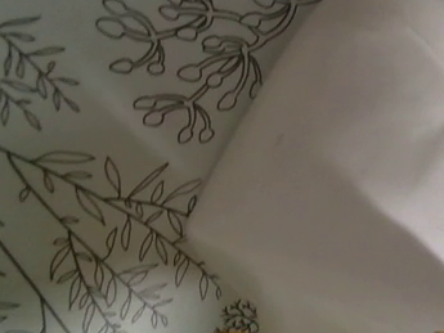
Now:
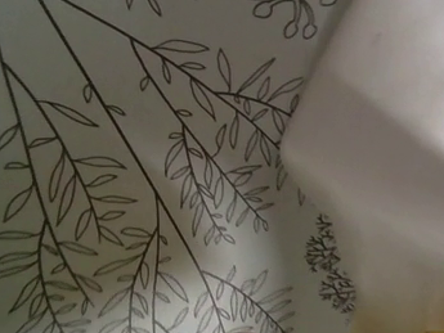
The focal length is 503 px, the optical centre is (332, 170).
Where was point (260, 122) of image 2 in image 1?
[155, 224]
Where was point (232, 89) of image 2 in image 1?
[122, 194]
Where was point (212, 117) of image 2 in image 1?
[101, 222]
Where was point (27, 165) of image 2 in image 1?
out of view
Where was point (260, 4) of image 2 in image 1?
[150, 113]
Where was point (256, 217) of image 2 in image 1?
[154, 314]
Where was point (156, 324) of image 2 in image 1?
out of view
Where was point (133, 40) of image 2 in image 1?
[10, 154]
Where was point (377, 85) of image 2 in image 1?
[283, 182]
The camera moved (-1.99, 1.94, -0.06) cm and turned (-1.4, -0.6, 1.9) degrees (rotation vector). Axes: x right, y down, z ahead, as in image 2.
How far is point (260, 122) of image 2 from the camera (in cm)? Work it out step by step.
In image 1: (155, 224)
Lens distortion: small
Without the rotation = (155, 224) rotated by (1.4, 0.6, -1.9) degrees = (163, 217)
Parallax in x = 163 - 260 = -97 px
Pixels from centre = 163 - 332 = -169 px
Depth = (focal length * move right - pixels from centre * move ahead) / parallax = (503 * (-1.99) - (-169) * (-0.06)) / (-97) = (-1000.97 - 10.14) / (-97) = -1011.11 / (-97) = 10.4 cm
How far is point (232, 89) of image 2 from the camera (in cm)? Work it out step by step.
In image 1: (122, 194)
Lens distortion: small
Without the rotation = (122, 194) rotated by (1.4, 0.6, -1.9) degrees = (129, 188)
Parallax in x = 129 - 232 = -103 px
Pixels from centre = 129 - 332 = -203 px
Depth = (focal length * move right - pixels from centre * move ahead) / parallax = (503 * (-1.99) - (-203) * (-0.06)) / (-103) = (-1000.97 - 12.18) / (-103) = -1013.15 / (-103) = 9.8 cm
